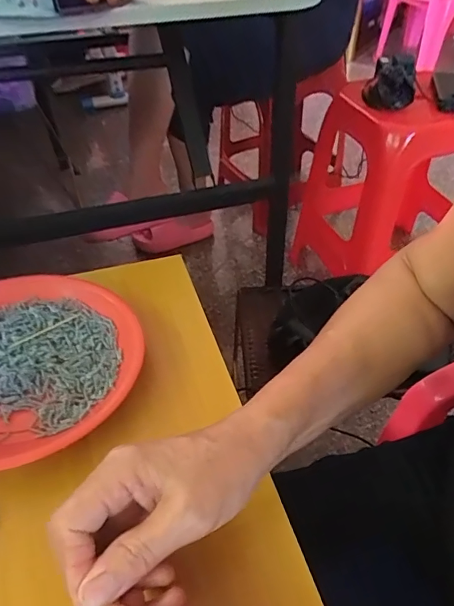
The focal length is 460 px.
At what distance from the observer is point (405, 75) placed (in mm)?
952

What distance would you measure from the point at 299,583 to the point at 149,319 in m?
0.272

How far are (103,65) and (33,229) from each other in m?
0.237

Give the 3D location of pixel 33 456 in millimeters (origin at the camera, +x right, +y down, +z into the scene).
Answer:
(-130, 106, 307)

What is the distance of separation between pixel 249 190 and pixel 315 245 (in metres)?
0.657

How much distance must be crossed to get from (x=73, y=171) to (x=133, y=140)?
632 millimetres

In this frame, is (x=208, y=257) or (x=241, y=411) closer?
(x=241, y=411)

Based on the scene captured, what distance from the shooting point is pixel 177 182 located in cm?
174.7

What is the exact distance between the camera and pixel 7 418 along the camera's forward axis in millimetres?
358

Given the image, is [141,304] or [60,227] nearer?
[141,304]

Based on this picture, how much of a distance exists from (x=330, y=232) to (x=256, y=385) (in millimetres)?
813

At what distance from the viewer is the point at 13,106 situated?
1.347 meters

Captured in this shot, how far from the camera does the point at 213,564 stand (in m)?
0.273

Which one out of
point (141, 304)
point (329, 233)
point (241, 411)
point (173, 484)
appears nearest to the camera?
point (173, 484)

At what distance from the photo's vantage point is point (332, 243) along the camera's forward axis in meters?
1.340

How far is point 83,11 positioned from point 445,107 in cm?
72.2

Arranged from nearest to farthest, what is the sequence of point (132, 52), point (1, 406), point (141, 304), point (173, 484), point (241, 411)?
point (173, 484) → point (241, 411) → point (1, 406) → point (141, 304) → point (132, 52)

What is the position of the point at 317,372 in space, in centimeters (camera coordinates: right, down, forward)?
(6.1, 4.9, 29.7)

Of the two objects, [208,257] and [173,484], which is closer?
[173,484]

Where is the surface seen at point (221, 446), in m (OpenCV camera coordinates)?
(-0.003, 0.080, 0.241)

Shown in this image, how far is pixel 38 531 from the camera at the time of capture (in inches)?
11.65

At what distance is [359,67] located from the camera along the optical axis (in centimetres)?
238.4

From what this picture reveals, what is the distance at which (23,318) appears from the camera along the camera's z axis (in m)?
0.419
